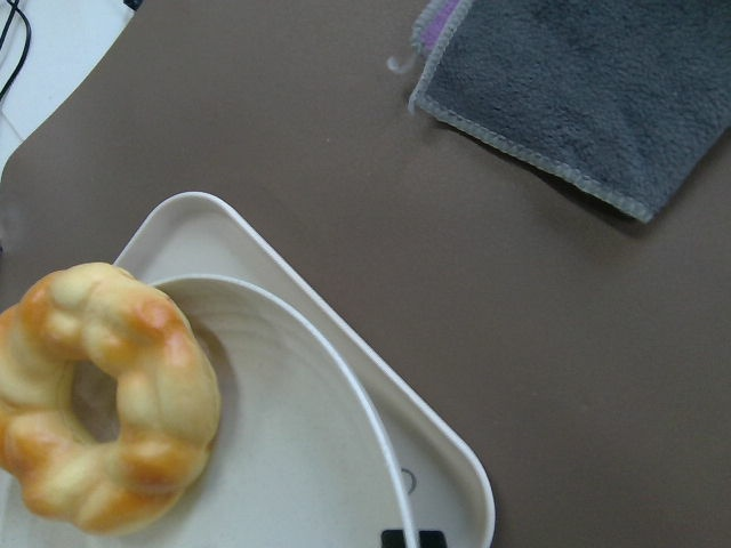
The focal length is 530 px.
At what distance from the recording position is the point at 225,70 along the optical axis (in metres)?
0.280

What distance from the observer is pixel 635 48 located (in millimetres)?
204

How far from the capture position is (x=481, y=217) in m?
0.229

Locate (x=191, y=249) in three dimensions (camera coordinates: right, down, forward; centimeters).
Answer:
(-9.2, -1.2, 27.8)

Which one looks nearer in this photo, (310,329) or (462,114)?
(310,329)

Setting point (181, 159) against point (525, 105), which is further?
point (181, 159)

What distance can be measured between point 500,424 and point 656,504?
6.3 cm

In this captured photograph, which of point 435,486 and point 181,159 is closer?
point 435,486

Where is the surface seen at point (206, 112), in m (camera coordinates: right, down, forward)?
(-0.086, -0.086, 0.282)

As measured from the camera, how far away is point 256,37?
0.275 meters

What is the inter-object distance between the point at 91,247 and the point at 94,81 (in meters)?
0.099

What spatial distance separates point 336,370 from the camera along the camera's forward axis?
18.9 cm

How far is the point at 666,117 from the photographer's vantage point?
0.196 m

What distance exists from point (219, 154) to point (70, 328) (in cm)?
11.7

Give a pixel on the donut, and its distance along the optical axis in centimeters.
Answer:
(103, 401), 22.4 centimeters

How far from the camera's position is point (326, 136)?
257mm

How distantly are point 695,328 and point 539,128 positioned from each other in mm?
97

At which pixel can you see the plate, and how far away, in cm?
(308, 458), 20.0 cm

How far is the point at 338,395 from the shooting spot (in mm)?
192
